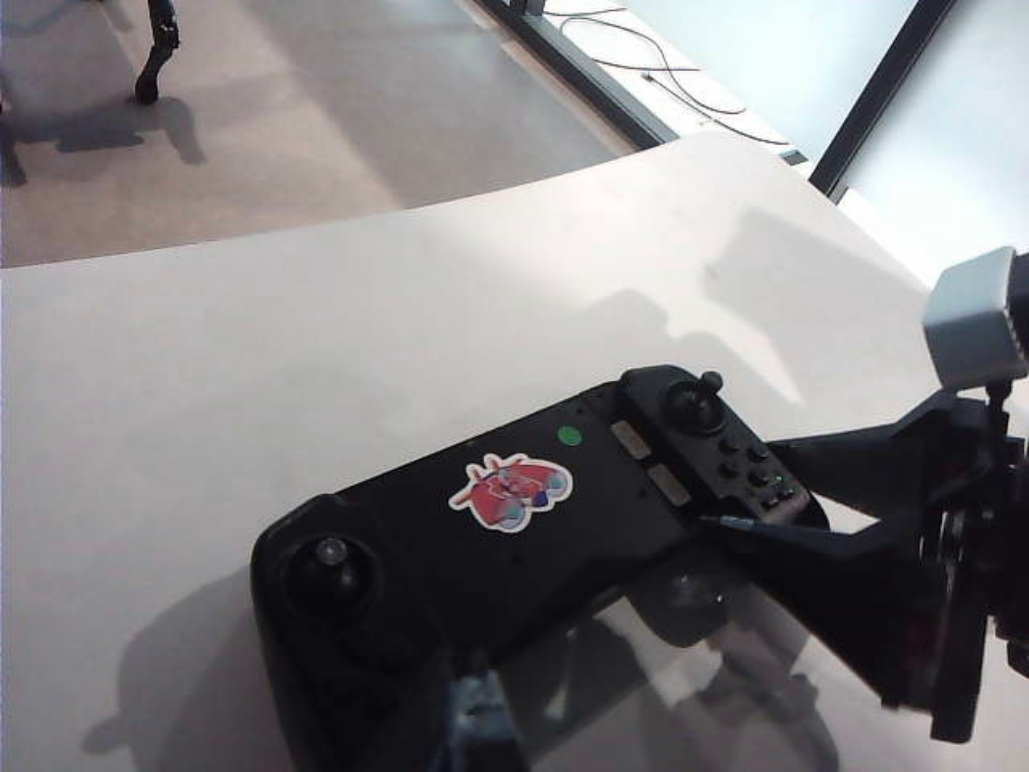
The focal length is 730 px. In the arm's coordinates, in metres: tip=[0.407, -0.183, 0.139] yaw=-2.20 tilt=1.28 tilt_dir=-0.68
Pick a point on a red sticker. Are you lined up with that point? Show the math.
Red sticker: pixel (512, 489)
Where the gripper would land if it went straight down: below the picture
Offset right in the picture ≈ 0.027 m
Offset up in the picture ≈ 0.136 m
Picture right, in the arm's axes = (cos(yaw), sin(yaw)) = (cos(-2.20), sin(-2.20)) = (-0.589, -0.808)
Picture up, in the arm's axes = (-sin(yaw), cos(yaw)) = (0.808, -0.589)
Move = offset right · picture right + offset up · picture up = 0.027 · (-0.589, -0.808) + 0.136 · (0.808, -0.589) = (0.094, -0.102) m
New position = tip + move = (0.407, -0.183) + (0.094, -0.102) = (0.501, -0.285) m
Length of the move = √(0.094² + (-0.102)²) = 0.139 m
Lined up (within 0.02 m)? 0.139 ≥ 0.02, so no
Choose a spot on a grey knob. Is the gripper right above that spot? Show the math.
Grey knob: pixel (330, 555)
Where the gripper would land if it went straight down: below the picture
Offset right in the picture ≈ -0.035 m
Offset up in the picture ≈ 0.089 m
Picture right, in the arm's axes = (cos(yaw), sin(yaw)) = (cos(-2.20), sin(-2.20)) = (-0.589, -0.808)
Picture up, in the arm's axes = (-sin(yaw), cos(yaw)) = (0.808, -0.589)
Move = offset right · picture right + offset up · picture up = -0.035 · (-0.589, -0.808) + 0.089 · (0.808, -0.589) = (0.093, -0.024) m
New position = tip + move = (0.407, -0.183) + (0.093, -0.024) = (0.500, -0.207) m
Length of the move = √(0.093² + (-0.024)²) = 0.096 m
Lined up (within 0.02 m)? 0.096 ≥ 0.02, so no
